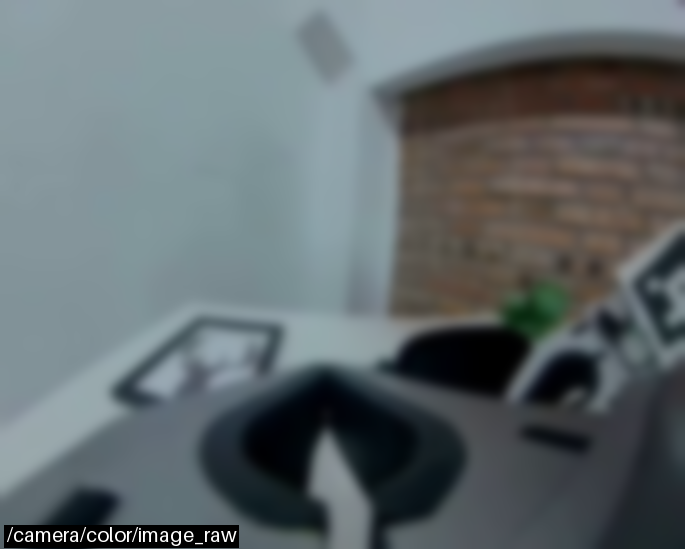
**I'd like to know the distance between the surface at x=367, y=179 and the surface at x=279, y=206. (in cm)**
about 28.3 cm

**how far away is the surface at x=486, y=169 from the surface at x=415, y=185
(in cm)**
about 23.1 cm

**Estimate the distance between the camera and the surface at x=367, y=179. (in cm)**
about 64.8 cm

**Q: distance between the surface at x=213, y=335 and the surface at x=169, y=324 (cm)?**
about 10.3 cm

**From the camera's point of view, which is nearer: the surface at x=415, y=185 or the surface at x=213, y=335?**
the surface at x=213, y=335

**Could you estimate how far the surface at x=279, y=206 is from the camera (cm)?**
about 61.6 cm

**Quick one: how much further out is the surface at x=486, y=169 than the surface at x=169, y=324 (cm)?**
about 20.8 cm

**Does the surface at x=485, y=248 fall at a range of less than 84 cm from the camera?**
yes

